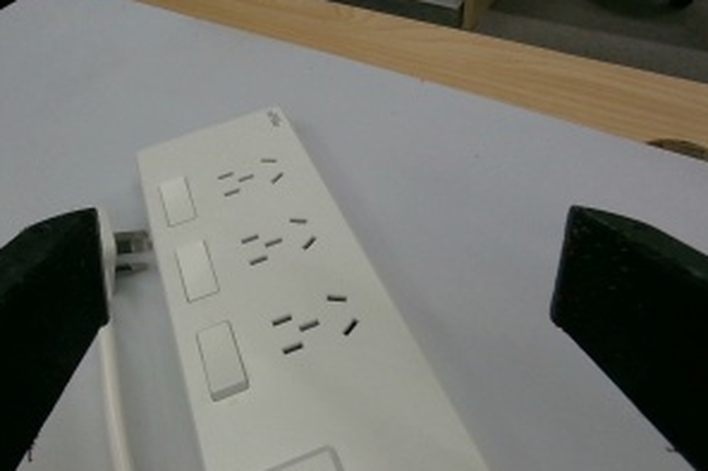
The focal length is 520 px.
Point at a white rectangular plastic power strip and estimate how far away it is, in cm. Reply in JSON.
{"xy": [281, 304], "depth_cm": 20.8}
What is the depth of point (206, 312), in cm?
21.1
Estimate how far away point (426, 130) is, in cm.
30.1
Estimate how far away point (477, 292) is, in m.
0.23
